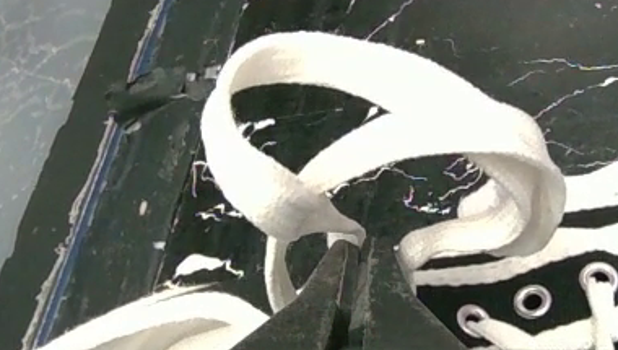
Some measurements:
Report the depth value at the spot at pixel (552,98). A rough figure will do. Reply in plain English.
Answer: The scene depth at the spot at pixel (552,98) is 23 centimetres.
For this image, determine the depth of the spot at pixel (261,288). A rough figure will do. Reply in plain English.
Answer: The estimated depth of the spot at pixel (261,288) from the camera is 27 centimetres.
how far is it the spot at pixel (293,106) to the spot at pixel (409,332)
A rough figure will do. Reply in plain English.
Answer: Taking depth into account, the spot at pixel (293,106) and the spot at pixel (409,332) are 23 centimetres apart.
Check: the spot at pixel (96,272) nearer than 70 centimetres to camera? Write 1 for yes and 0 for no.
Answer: 1
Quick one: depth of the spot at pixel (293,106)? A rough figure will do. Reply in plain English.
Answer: From the lens, the spot at pixel (293,106) is about 31 centimetres away.
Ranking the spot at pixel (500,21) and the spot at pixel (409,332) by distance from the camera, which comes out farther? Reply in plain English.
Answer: Of the spot at pixel (500,21) and the spot at pixel (409,332), the one sitting further away is the spot at pixel (500,21).
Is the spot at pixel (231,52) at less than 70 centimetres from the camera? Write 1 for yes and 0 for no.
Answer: 1
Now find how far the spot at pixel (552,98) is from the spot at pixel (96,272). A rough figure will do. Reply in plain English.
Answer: A string stretched from the spot at pixel (96,272) to the spot at pixel (552,98) would measure 23 centimetres.
